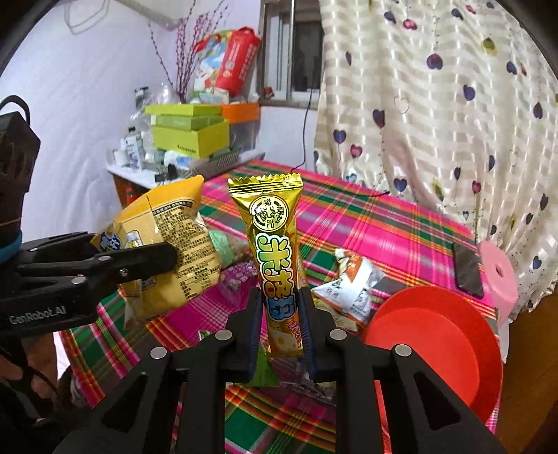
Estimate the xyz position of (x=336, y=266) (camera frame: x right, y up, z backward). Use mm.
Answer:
(94, -47, -336)

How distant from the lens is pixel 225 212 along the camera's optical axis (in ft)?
1.470

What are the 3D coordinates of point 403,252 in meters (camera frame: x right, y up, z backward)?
(0.245, -0.029, -0.368)

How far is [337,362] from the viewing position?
2.63 inches

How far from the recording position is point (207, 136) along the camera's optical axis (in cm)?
57.3

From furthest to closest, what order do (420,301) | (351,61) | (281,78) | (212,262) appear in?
1. (281,78)
2. (351,61)
3. (420,301)
4. (212,262)

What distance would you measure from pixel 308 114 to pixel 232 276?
69.9cm

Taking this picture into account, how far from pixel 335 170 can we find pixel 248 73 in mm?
546

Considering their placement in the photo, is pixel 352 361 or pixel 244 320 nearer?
pixel 352 361

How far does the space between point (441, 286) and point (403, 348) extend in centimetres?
34.2

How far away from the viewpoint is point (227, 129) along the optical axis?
0.636m

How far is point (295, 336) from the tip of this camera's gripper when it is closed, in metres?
0.027

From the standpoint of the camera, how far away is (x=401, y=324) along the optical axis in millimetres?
238

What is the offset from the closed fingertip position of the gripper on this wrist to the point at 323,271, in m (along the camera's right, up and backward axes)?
(0.069, -0.017, -0.196)

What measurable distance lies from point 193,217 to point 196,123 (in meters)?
0.540

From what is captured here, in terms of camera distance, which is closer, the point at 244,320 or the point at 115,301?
the point at 244,320

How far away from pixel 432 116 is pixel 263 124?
665 mm

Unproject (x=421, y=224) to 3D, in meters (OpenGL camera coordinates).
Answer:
(0.364, 0.033, -0.457)

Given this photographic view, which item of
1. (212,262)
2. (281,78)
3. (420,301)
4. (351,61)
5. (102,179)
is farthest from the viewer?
(102,179)

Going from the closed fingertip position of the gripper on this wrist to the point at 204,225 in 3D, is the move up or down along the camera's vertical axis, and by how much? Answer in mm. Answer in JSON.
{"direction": "up", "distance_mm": 45}

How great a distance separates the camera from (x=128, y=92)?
2.383 feet

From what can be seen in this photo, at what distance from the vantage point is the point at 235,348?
0.241 feet

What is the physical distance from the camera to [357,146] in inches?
25.38

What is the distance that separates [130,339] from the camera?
207mm

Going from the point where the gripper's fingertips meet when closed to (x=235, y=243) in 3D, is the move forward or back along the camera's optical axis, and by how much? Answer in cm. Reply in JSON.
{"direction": "forward", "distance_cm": 16.6}

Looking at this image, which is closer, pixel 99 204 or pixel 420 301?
pixel 420 301

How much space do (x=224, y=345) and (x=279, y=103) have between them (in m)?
0.903
